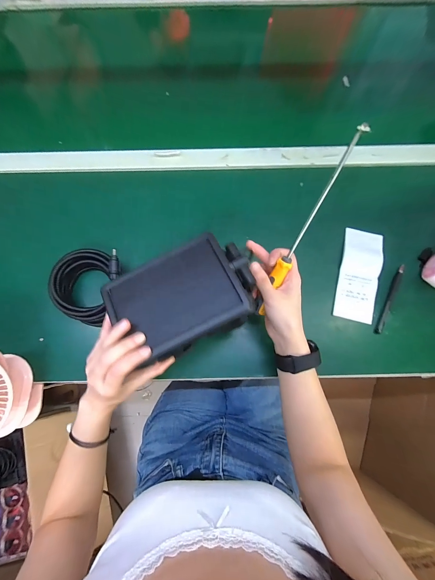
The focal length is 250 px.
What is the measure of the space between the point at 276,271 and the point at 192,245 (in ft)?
0.393

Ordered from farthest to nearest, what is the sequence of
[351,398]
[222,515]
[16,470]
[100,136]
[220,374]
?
[351,398]
[100,136]
[16,470]
[220,374]
[222,515]

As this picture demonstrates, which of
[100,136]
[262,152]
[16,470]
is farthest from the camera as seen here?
[100,136]

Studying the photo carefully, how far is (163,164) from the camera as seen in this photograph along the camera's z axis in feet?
1.619

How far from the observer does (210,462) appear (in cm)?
39.2

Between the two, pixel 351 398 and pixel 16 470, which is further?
pixel 351 398

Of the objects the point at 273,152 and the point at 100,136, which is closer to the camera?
the point at 273,152

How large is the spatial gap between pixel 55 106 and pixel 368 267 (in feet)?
3.176

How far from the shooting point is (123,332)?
27.8cm

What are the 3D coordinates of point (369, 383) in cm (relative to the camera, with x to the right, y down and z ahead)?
(62.6, 39.7, 102.2)

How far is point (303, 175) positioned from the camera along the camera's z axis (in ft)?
1.664

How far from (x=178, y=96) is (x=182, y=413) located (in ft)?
3.486

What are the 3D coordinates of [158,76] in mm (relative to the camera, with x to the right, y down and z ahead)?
(-204, -717, 900)

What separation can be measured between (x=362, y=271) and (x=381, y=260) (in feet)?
0.115

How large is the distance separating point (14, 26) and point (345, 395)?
4.984 ft

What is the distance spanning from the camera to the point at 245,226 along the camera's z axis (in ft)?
1.840

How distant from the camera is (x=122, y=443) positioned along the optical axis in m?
0.969

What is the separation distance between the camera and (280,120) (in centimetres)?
98.4

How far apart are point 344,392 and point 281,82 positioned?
118.2 cm

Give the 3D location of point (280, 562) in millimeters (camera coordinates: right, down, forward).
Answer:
(52, 228, 189)

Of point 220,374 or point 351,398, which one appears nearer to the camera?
point 220,374

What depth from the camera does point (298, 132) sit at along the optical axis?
38.21 inches

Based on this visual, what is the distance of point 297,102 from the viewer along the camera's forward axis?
0.931 meters
